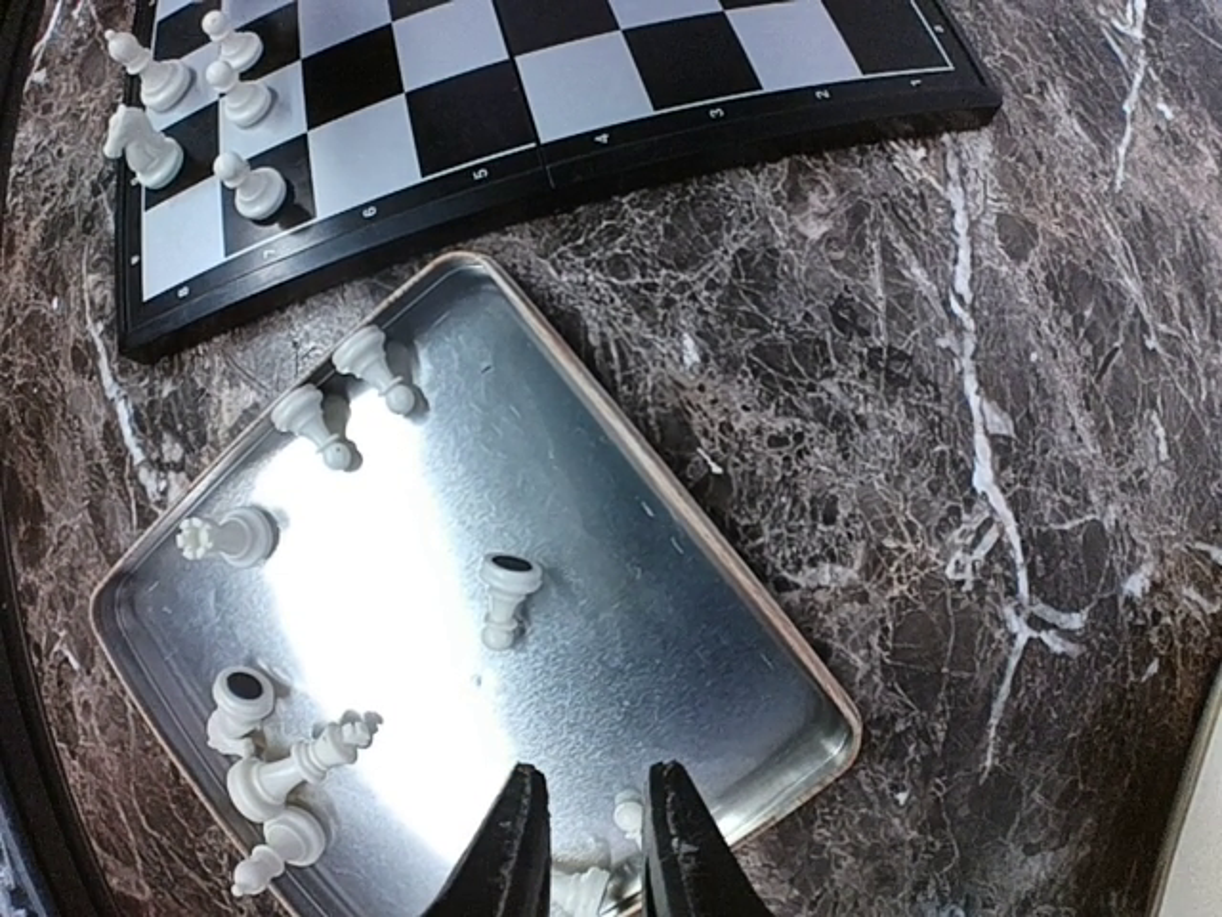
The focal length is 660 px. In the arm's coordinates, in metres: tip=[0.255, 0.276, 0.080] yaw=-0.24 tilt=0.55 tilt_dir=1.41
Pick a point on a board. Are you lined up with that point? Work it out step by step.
Board: at (430, 123)
Where the gripper would land: (609, 688)
Error right in the picture ≈ -0.047 m
Error up in the picture ≈ 0.151 m
Picture right, in the arm's axes = (cos(yaw), sin(yaw)) = (cos(-0.24), sin(-0.24)) = (0.971, -0.238)
Picture up, in the arm's axes = (-sin(yaw), cos(yaw)) = (0.238, 0.971)
Move = error right · picture right + error up · picture up = -0.047 · (0.971, -0.238) + 0.151 · (0.238, 0.971) = (-0.010, 0.158) m
Goal = tip + move = (0.255, 0.276) + (-0.010, 0.158) = (0.245, 0.434) m
Distance to move = √((-0.010)² + 0.158²) = 0.158 m
Lined up (within 0.02 m)? 0.158 ≥ 0.02, so no
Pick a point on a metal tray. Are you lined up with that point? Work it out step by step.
Metal tray: at (655, 654)
Where the gripper would land: (609, 688)
Error right in the picture ≈ 0.012 m
Error up in the picture ≈ 0.009 m
Picture right, in the arm's axes = (cos(yaw), sin(yaw)) = (cos(-0.24), sin(-0.24)) = (0.971, -0.238)
Picture up, in the arm's axes = (-sin(yaw), cos(yaw)) = (0.238, 0.971)
Move = error right · picture right + error up · picture up = 0.012 · (0.971, -0.238) + 0.009 · (0.238, 0.971) = (0.014, 0.006) m
Goal = tip + move = (0.255, 0.276) + (0.014, 0.006) = (0.269, 0.282) m
Distance to move = √(0.014² + 0.006²) = 0.015 m
Lined up (within 0.02 m)? 0.015 < 0.02, so yes
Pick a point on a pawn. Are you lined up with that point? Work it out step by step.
Pawn: at (260, 190)
Where the gripper would land: (609, 688)
Error right in the picture ≈ -0.094 m
Error up in the picture ≈ 0.133 m
Picture right, in the arm's axes = (cos(yaw), sin(yaw)) = (cos(-0.24), sin(-0.24)) = (0.971, -0.238)
Picture up, in the arm's axes = (-sin(yaw), cos(yaw)) = (0.238, 0.971)
Move = error right · picture right + error up · picture up = -0.094 · (0.971, -0.238) + 0.133 · (0.238, 0.971) = (-0.060, 0.152) m
Goal = tip + move = (0.255, 0.276) + (-0.060, 0.152) = (0.195, 0.428) m
Distance to move = √((-0.060)² + 0.152²) = 0.163 m
Lined up (within 0.02 m)? 0.163 ≥ 0.02, so no
